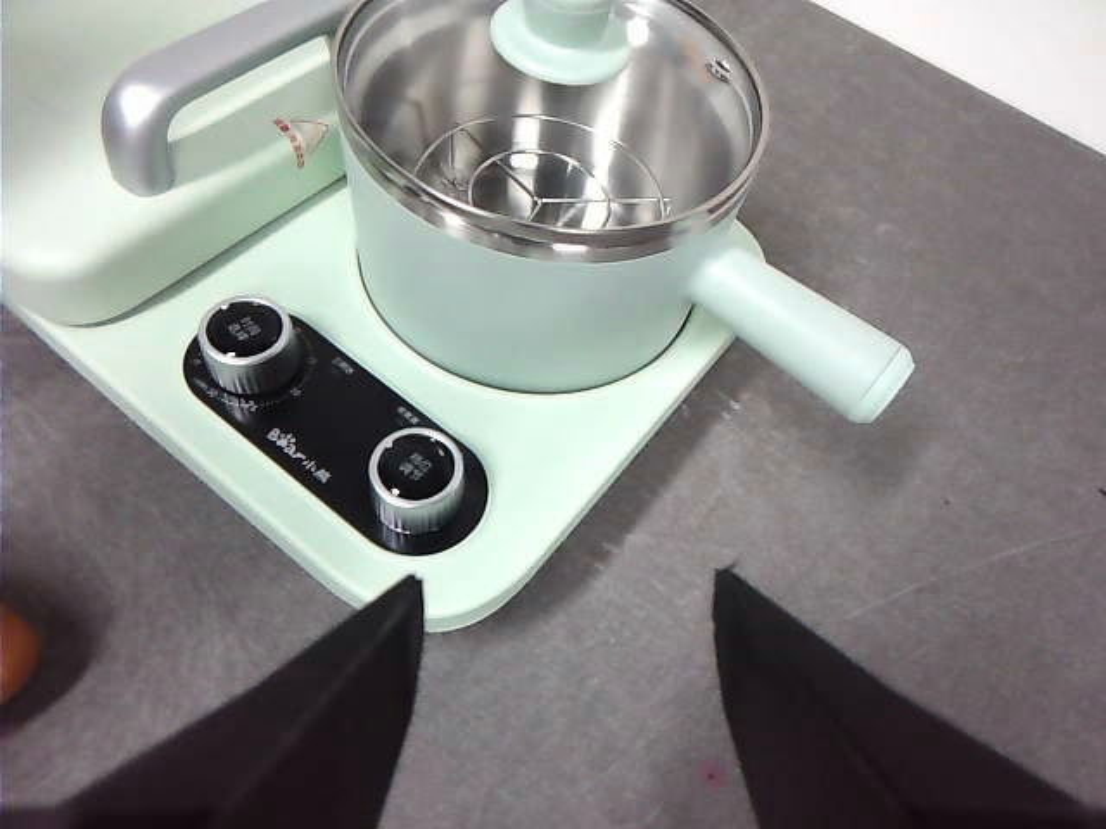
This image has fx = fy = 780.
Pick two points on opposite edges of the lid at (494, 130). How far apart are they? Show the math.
True size ≈ 14.8 cm
Endpoints: (346, 130), (764, 130)
Size in the image = 764 - 346 = 418 px
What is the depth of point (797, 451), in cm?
39.1
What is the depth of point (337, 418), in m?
0.30
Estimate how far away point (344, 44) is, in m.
0.28
